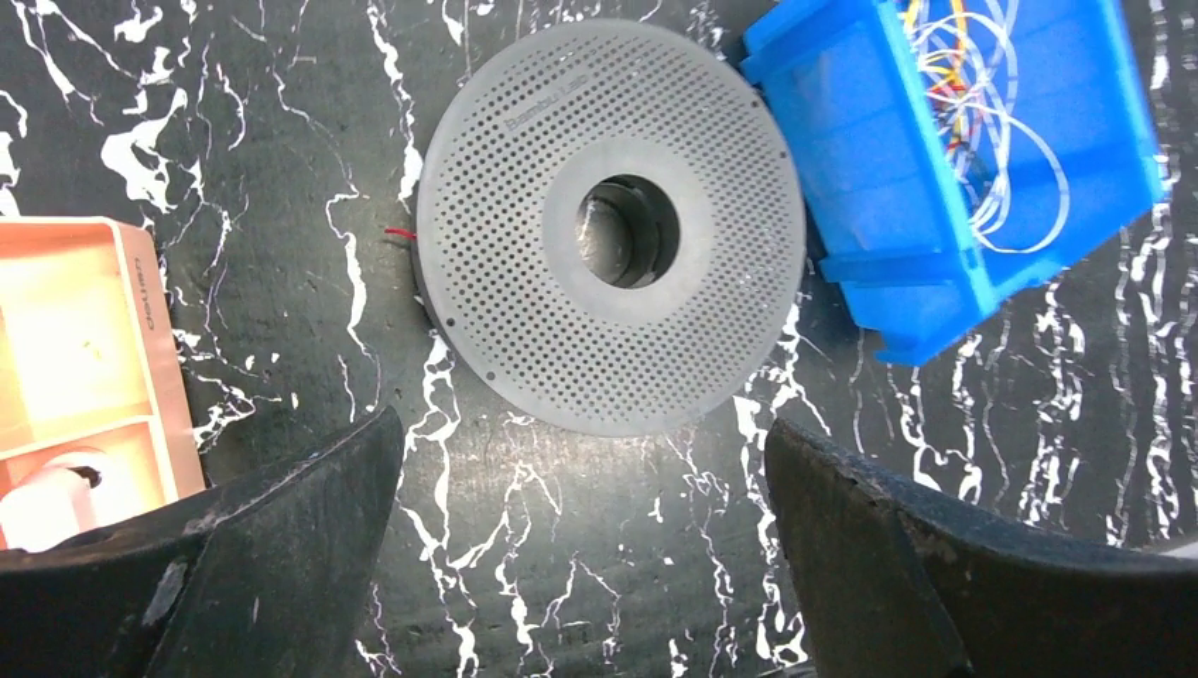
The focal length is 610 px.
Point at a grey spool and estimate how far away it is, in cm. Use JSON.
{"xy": [613, 226], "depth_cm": 35.9}
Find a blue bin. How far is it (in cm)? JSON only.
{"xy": [926, 281], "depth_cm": 32.4}
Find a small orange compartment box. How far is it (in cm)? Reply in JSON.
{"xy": [93, 399], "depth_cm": 27.7}
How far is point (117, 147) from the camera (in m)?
0.28
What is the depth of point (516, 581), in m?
0.36
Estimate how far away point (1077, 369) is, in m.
0.49
